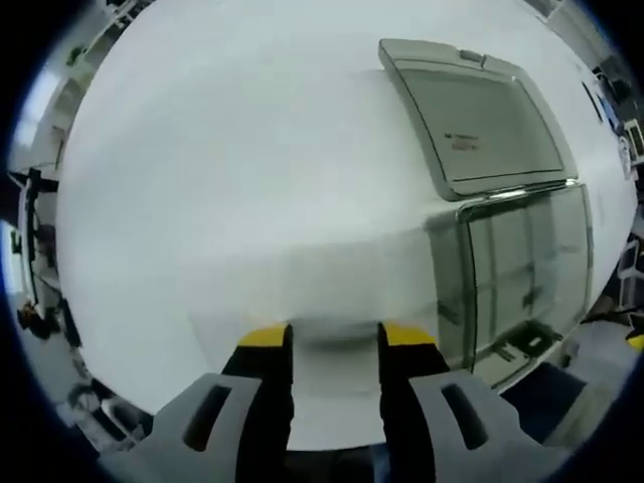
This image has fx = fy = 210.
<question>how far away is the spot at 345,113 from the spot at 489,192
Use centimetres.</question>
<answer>Best guess: 10.0 cm.</answer>
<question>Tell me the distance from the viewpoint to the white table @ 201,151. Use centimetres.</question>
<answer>About 12.8 cm.</answer>
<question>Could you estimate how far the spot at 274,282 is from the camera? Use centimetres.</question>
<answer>About 12.5 cm.</answer>
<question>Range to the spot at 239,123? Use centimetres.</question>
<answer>Roughly 12.8 cm from the viewpoint.</answer>
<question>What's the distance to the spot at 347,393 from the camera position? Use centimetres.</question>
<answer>Roughly 12.2 cm.</answer>
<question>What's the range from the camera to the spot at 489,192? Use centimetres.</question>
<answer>I'd say 8.1 cm.</answer>
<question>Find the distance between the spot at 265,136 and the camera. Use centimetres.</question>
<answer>Depth: 12.7 cm.</answer>
